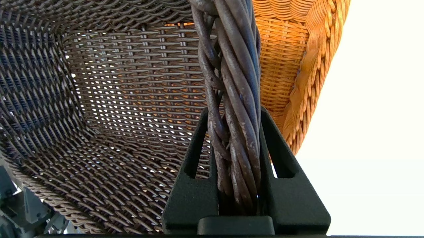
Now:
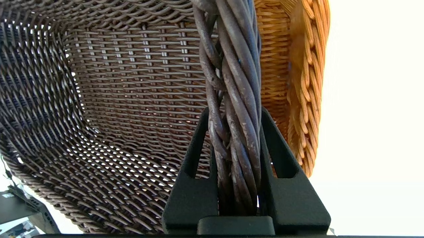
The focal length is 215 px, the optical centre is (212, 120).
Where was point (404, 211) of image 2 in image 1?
[351, 212]
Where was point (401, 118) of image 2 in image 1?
[367, 136]
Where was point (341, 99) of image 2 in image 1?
[326, 111]
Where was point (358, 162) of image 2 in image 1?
[327, 166]
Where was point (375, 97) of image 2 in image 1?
[351, 115]
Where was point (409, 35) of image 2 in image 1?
[386, 73]
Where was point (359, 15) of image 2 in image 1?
[355, 49]
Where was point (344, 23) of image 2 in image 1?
[343, 52]
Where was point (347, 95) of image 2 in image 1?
[332, 109]
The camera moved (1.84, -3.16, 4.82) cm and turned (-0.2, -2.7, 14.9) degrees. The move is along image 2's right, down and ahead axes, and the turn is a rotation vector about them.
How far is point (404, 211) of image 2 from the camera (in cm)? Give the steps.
In image 1: (351, 212)
Lens distortion: small
With the camera's turn undone = (351, 212) rotated by (0.2, 2.7, -14.9) degrees = (385, 173)
Shift in y = 173 - 211 = -38 px
Pixels from centre = 173 - 120 = 53 px
Depth = (focal length * move down - pixels from centre * move ahead) / shift = (215 * (-3.16) - 53 * 4.82) / (-38) = (-679.4 - 255.46) / (-38) = -934.86 / (-38) = 24.6 cm
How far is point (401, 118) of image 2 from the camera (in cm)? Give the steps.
In image 1: (367, 136)
Lens distortion: small
With the camera's turn undone = (367, 136) rotated by (0.2, 2.7, -14.9) degrees = (382, 93)
Shift in y = 93 - 118 = -25 px
Pixels from centre = 93 - 120 = -27 px
Depth = (focal length * move down - pixels from centre * move ahead) / shift = (215 * (-3.16) - (-27) * 4.82) / (-25) = (-679.4 - (-130.14)) / (-25) = -549.26 / (-25) = 22.0 cm
